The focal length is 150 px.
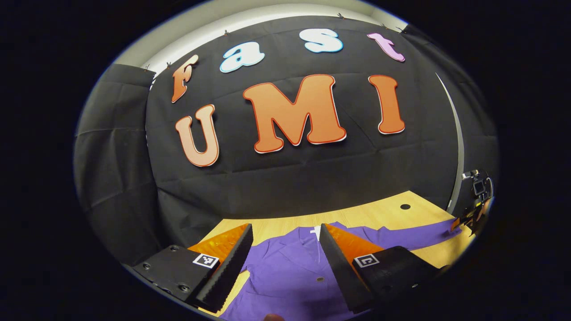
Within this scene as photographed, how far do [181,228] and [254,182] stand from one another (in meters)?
0.469

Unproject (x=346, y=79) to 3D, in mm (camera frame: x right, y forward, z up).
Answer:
(138, 241, 215)

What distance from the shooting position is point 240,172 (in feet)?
1.149

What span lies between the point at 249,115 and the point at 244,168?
0.146m

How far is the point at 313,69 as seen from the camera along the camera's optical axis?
9.56 inches

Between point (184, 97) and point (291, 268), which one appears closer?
point (291, 268)

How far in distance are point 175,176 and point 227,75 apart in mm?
409

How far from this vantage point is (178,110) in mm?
322

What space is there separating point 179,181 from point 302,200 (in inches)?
16.35

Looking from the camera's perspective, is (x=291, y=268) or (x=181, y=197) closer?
(x=291, y=268)

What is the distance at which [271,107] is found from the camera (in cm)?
28.0

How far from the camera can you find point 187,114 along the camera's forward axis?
1.055ft

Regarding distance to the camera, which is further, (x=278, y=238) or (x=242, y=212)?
(x=242, y=212)

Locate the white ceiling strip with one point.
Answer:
(250, 18)

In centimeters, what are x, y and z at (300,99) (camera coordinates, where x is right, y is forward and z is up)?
(3.5, 26.7, 15.4)

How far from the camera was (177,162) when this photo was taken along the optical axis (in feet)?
1.239

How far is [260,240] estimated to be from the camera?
295 mm

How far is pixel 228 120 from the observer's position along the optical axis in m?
0.310
